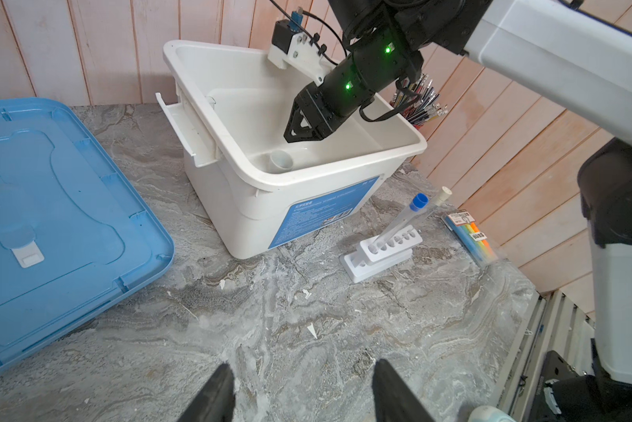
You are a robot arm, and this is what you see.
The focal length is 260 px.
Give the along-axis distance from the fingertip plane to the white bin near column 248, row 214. 19.9 centimetres.
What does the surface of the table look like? The table has a grey, marble-patterned surface.
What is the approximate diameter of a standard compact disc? A standard compact disc is approximately 12 centimetres in diameter.
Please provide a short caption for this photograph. Robot arm reaching into a white bin
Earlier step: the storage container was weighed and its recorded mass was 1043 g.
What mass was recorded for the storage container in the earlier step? 1043 g
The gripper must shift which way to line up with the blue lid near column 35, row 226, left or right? Left.
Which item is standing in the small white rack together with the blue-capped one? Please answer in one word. Tube
